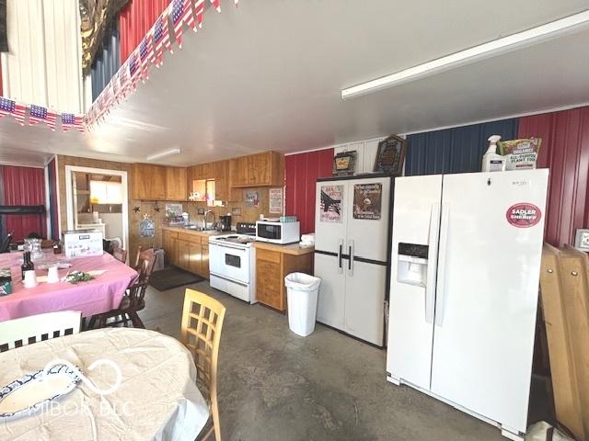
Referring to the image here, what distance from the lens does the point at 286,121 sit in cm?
241

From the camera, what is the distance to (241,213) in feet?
15.0

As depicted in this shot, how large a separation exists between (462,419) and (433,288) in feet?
3.01

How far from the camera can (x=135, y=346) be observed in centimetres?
122

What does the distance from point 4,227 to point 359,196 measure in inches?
273

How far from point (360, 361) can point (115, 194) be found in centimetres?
545

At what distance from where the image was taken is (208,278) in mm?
4434

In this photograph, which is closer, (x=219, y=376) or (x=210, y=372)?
(x=210, y=372)

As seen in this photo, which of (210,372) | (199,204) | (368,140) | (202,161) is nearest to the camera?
(210,372)

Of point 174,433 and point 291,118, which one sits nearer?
point 174,433

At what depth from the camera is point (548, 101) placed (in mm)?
1869

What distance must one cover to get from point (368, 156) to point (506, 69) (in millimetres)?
1651

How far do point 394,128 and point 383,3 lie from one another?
68.4 inches

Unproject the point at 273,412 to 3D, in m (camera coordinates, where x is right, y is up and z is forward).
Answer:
(-0.15, -1.35, 1.73)

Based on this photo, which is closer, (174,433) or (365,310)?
(174,433)

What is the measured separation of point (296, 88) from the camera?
5.65 feet

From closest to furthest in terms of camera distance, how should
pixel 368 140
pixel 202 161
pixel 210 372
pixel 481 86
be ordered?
pixel 210 372 < pixel 481 86 < pixel 368 140 < pixel 202 161

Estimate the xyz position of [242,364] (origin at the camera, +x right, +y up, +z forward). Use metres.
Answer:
(-0.47, -1.31, 2.23)

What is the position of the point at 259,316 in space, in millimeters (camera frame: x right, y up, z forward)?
(-456, -1238, 3158)

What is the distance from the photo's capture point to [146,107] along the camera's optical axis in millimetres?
2055

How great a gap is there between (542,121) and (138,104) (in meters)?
3.38

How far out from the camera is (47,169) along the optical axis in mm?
5152

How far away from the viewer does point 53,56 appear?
2.88 metres
